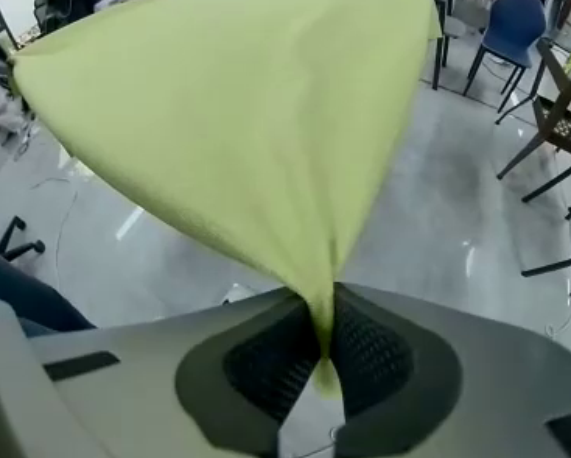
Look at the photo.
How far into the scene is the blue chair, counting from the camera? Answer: about 1.02 m
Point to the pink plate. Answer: I can't find the pink plate in this picture.
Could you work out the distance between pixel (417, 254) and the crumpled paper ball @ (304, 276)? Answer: This photo doesn't show any crumpled paper ball.
